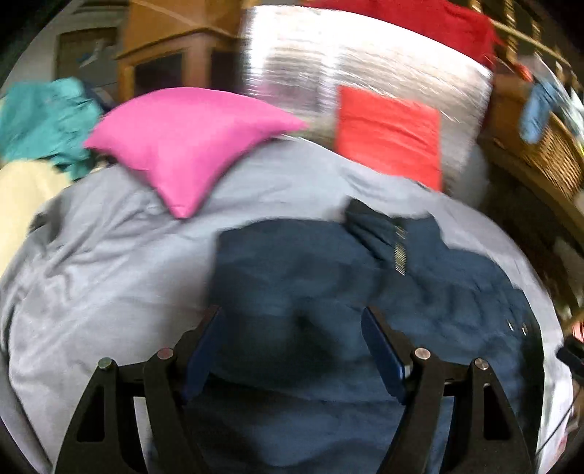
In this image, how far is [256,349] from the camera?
168 mm

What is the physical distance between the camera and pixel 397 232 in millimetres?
285

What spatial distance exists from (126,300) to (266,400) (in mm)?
204

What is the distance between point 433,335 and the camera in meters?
0.162

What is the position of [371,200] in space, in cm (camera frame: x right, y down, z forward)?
(17.2, -11.1, 45.9)

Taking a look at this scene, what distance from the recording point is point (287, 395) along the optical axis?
0.167m

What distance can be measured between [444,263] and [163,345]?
0.390 m

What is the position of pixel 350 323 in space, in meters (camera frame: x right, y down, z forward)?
(0.052, 0.065, 0.190)

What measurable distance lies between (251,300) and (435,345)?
17.0 centimetres

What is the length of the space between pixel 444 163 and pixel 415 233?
74.9 cm

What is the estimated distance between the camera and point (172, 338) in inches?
7.71

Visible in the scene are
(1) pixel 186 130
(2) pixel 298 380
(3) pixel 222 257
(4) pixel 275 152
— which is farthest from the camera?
(4) pixel 275 152

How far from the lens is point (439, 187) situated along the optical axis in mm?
656

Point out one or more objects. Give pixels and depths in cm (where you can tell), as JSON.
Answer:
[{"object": "grey bedsheet", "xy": [110, 262], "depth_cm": 25.6}, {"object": "red pillow", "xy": [391, 135], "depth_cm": 62.6}, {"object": "wicker basket", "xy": [548, 146]}, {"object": "pink pillow", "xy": [190, 138], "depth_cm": 29.3}, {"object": "silver foil panel", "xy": [329, 65], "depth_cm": 61.1}, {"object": "dark navy jacket", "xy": [310, 277], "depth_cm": 23.3}]

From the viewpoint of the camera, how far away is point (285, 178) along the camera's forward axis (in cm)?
43.5

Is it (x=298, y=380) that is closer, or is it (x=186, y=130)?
(x=298, y=380)

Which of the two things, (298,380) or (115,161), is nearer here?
(298,380)

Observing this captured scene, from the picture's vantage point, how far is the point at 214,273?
0.218 m
